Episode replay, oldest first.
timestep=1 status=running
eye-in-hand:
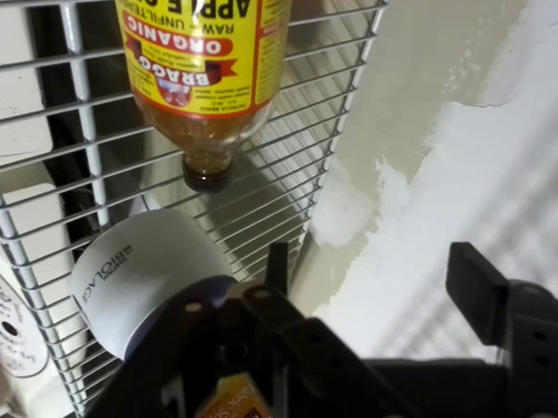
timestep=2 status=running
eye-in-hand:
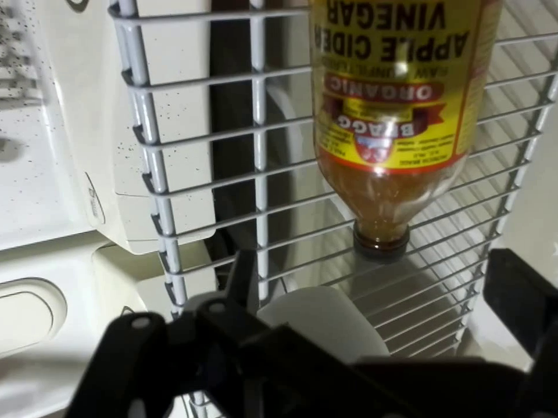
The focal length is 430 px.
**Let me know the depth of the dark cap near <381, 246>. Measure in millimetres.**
216

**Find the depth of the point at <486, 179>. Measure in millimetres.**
385

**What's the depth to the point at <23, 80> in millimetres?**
421

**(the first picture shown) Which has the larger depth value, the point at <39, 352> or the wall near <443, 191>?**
point at <39, 352>

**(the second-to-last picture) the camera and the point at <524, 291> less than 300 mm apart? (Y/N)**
Y

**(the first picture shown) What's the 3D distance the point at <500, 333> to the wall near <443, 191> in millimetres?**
283

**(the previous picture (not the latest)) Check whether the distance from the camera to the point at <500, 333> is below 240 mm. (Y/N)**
Y

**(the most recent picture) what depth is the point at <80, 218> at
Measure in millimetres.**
521

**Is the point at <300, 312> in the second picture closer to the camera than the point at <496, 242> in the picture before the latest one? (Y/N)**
Y

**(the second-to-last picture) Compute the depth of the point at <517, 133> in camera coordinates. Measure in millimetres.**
323

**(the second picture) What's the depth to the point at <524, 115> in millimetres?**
348

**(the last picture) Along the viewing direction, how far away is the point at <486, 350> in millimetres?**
483

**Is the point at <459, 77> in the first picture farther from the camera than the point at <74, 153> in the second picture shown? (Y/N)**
N

